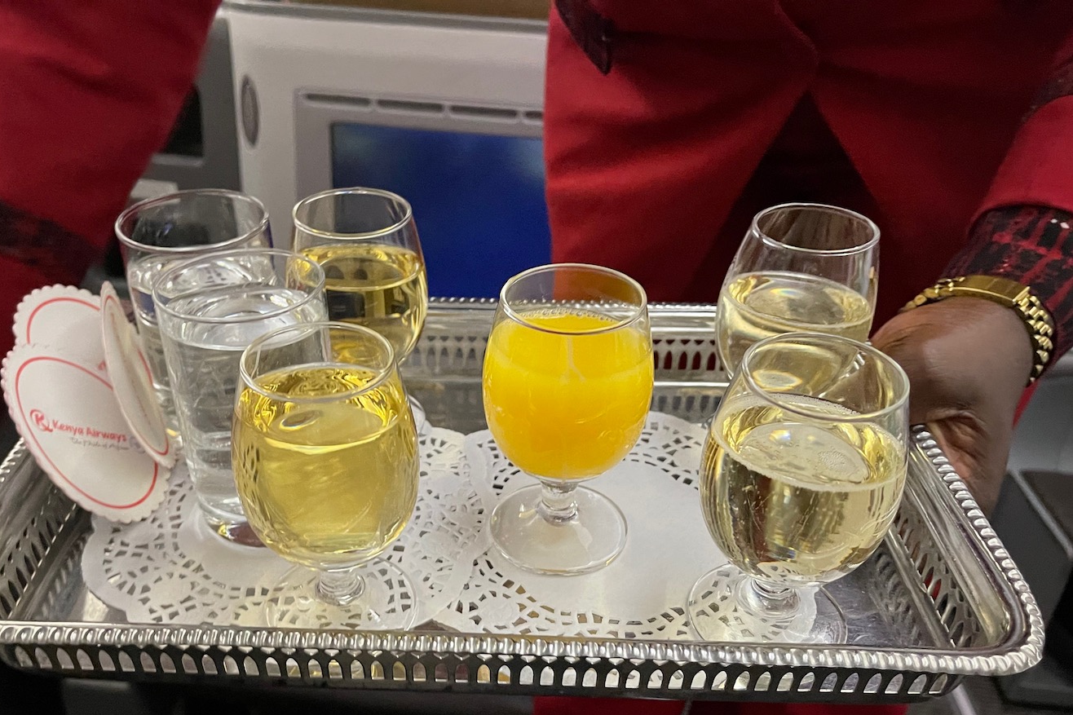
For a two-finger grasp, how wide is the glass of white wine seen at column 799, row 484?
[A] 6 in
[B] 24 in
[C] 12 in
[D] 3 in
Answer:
D
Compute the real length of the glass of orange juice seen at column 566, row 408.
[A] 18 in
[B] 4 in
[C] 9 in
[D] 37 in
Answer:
B
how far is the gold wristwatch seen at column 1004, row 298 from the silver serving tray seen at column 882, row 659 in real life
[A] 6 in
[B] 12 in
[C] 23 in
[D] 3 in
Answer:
A
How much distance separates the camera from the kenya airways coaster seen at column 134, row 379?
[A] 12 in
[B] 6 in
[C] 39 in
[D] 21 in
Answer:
D
